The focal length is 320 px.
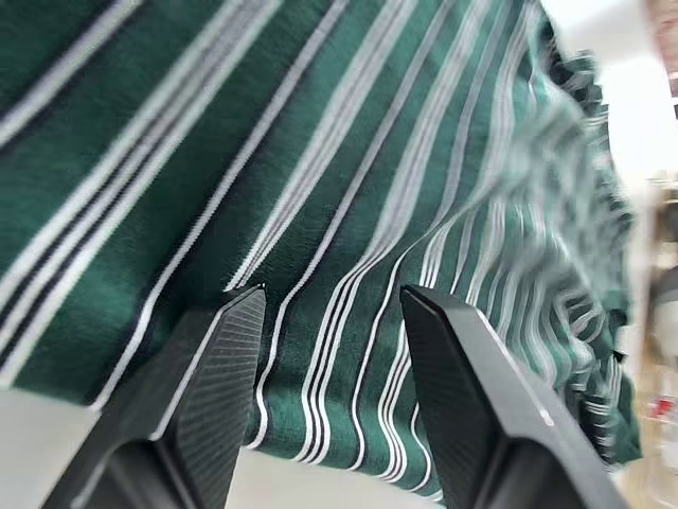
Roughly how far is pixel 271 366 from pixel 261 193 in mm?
55

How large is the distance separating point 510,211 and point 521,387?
0.467ft

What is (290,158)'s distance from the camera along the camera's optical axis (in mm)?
97

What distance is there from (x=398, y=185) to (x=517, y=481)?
0.096m

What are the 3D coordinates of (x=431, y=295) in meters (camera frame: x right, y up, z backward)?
(0.024, -0.005, -0.080)

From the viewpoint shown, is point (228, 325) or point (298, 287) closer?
point (228, 325)

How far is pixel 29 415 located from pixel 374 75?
140 mm

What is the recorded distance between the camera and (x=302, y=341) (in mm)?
111

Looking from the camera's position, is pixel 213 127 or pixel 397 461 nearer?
pixel 213 127

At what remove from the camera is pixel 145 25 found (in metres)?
0.074

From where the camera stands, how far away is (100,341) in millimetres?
72

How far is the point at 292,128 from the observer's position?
96mm

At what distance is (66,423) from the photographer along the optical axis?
0.263ft

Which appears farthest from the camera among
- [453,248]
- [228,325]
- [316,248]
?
[453,248]

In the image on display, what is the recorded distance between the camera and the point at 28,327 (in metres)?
0.066

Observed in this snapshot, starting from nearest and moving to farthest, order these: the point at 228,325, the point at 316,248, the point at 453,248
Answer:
the point at 228,325
the point at 316,248
the point at 453,248

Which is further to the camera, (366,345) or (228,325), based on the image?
(366,345)

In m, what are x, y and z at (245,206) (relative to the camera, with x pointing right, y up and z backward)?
(-0.026, 0.019, -0.092)

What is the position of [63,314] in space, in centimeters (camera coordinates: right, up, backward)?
(-5.8, -0.9, -6.8)

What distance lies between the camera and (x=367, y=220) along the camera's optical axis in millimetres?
115

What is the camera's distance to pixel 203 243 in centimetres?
8.6

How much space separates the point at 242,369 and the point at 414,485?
0.105 meters

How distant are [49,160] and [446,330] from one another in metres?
0.093
